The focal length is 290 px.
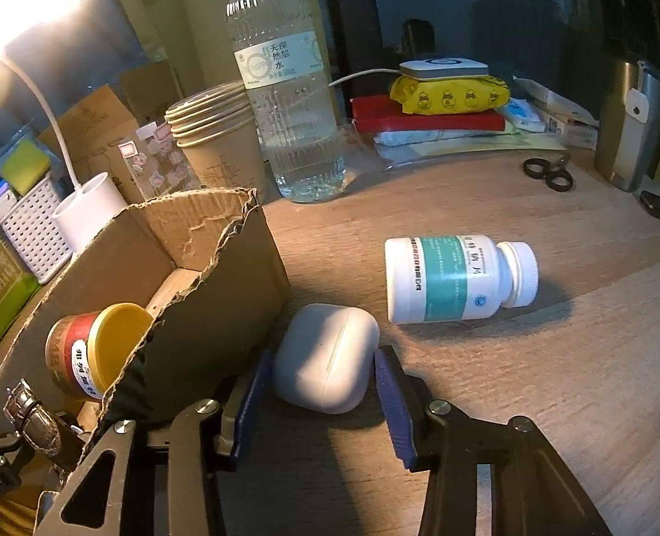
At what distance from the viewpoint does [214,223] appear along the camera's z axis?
0.513ft

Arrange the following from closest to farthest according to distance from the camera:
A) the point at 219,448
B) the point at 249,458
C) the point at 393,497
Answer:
1. the point at 219,448
2. the point at 393,497
3. the point at 249,458

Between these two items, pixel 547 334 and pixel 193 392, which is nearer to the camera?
pixel 193 392

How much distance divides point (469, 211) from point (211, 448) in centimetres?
22.0

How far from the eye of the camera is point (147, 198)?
0.238m

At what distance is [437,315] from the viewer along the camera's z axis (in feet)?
0.406

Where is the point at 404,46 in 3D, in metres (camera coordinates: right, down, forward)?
(0.145, -0.425, 0.419)

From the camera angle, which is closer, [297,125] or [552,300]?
[552,300]

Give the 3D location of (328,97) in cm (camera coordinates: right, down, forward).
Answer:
(0.0, -13.0, 19.3)

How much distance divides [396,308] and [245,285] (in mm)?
68

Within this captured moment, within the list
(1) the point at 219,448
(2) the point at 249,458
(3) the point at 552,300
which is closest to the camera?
(1) the point at 219,448

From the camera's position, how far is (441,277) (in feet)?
0.386

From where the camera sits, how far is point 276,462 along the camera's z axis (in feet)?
0.349

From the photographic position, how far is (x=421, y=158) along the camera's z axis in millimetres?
273

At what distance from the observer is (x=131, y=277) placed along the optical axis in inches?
6.86

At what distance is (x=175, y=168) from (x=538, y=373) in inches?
12.37

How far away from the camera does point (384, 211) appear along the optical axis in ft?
0.720

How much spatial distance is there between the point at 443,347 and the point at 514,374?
0.041 metres

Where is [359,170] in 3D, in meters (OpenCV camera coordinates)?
(0.029, -0.096, 0.273)

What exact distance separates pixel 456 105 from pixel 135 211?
323 millimetres

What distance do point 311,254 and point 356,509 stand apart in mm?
157

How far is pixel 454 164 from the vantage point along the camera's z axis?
0.847 feet
